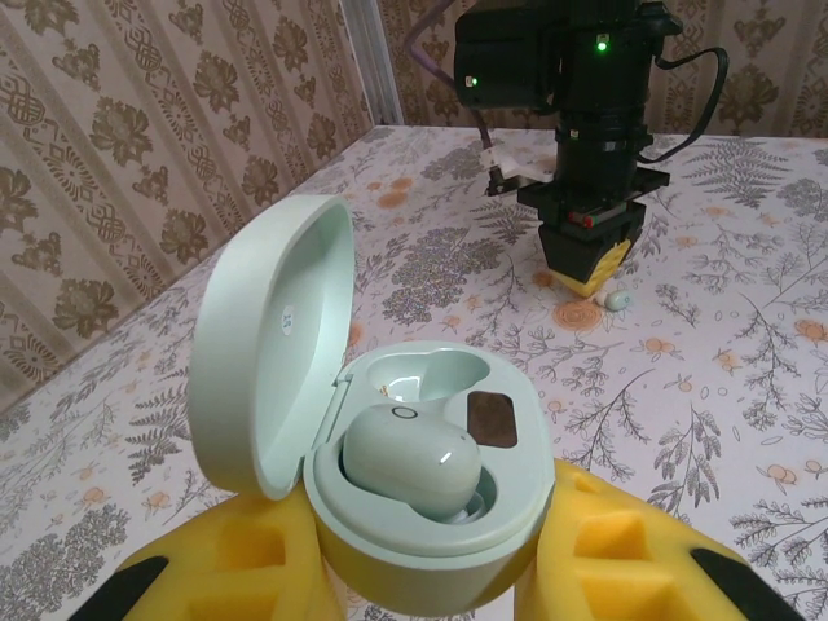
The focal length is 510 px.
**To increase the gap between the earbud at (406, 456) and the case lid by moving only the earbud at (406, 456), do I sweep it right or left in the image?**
right

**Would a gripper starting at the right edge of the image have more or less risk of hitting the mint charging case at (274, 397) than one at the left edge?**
less

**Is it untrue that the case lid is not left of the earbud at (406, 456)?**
yes

